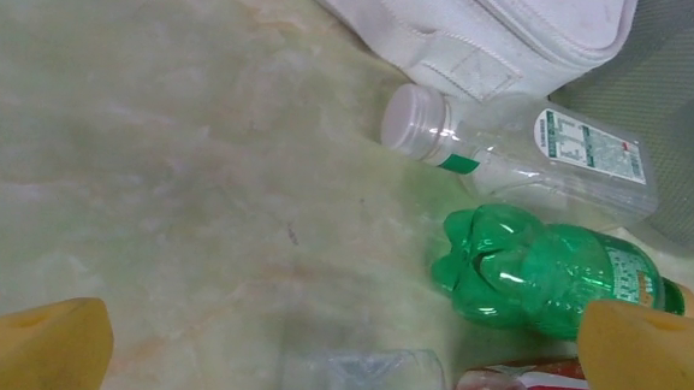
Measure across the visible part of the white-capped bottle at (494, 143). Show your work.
True size ≈ 16.4 cm
Opposite edges: (387, 106), (657, 199)
Size in pixels = √((657 − 387)² + (199 − 106)²) = 286 px
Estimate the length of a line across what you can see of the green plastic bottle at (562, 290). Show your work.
True size ≈ 5.6 cm
Opposite edges: (550, 335), (580, 228)
Size in pixels = √((580 − 550)² + (335 − 228)²) = 111 px
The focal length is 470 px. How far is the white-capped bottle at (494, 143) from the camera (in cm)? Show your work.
Distance = focal length × true size ÷ size in pixels = 470 × 16.4 ÷ 286 = 27.0 cm
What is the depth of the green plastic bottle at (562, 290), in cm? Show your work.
Distance = focal length × true size ÷ size in pixels = 470 × 5.6 ÷ 111 = 23.7 cm
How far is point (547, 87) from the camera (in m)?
0.276
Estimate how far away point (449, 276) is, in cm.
24.0
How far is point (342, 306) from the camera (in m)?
0.232
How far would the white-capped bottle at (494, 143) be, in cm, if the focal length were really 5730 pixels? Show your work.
Distance = focal length × true size ÷ size in pixels = 5730 × 16.4 ÷ 286 = 328.6 cm
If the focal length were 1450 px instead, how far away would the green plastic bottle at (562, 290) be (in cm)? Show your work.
Distance = focal length × true size ÷ size in pixels = 1450 × 5.6 ÷ 111 = 73.2 cm
